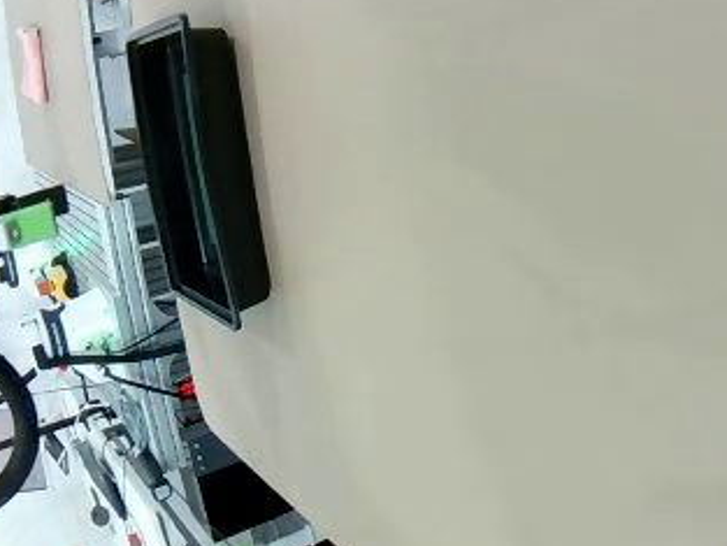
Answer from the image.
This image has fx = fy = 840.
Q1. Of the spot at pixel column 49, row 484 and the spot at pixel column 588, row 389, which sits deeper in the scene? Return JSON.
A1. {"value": "spot at pixel column 49, row 484"}

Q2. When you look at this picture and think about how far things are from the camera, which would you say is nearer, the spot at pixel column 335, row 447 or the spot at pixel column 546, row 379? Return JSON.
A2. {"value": "spot at pixel column 546, row 379"}

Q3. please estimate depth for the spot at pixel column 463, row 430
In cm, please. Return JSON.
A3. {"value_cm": 36.1}

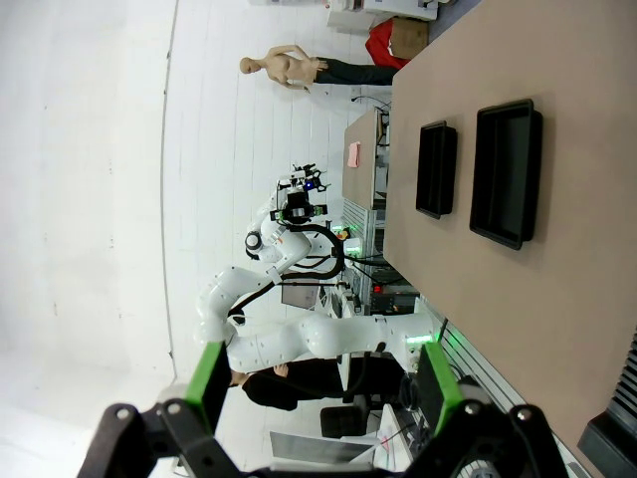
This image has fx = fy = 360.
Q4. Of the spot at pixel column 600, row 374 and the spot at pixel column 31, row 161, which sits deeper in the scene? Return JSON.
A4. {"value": "spot at pixel column 31, row 161"}

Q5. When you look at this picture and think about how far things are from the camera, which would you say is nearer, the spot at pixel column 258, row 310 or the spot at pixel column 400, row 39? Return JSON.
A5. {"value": "spot at pixel column 400, row 39"}

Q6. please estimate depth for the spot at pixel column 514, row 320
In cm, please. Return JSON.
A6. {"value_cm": 43.9}

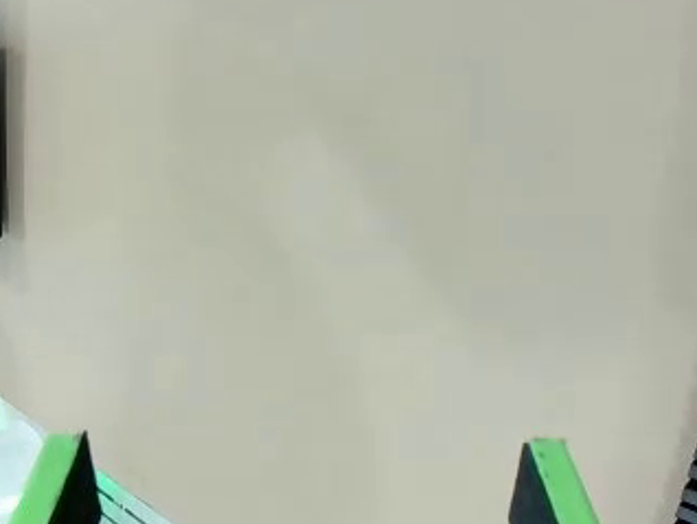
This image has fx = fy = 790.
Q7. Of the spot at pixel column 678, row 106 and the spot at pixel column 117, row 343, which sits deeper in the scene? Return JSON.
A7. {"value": "spot at pixel column 117, row 343"}

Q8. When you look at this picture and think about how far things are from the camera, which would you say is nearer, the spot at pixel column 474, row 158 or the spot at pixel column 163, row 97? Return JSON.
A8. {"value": "spot at pixel column 474, row 158"}

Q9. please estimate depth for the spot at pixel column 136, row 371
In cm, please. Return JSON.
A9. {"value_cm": 49.1}

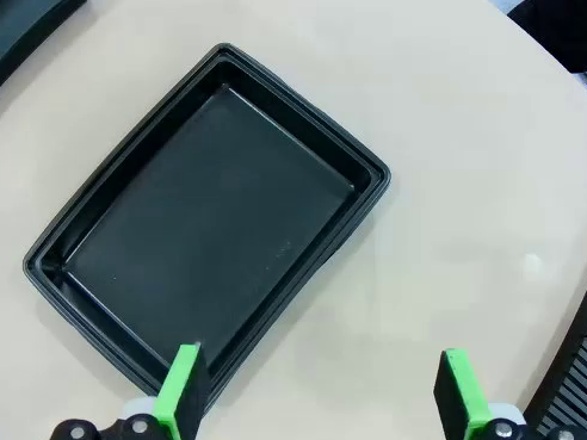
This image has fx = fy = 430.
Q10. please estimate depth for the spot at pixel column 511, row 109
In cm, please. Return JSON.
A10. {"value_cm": 30.8}

